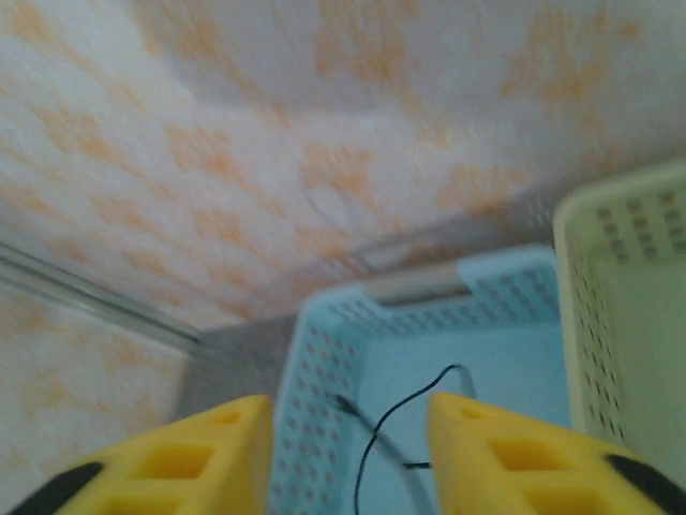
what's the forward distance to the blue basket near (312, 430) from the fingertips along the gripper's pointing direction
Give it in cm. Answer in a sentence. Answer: Along the tool axis, the blue basket near (312, 430) sits beyond the tool tip by 16.6 cm.
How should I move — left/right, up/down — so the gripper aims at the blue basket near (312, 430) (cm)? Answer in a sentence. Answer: In its own frame, the gripper should go toward the blue basket near (312, 430) by 2.8 cm left and 19.6 cm down.
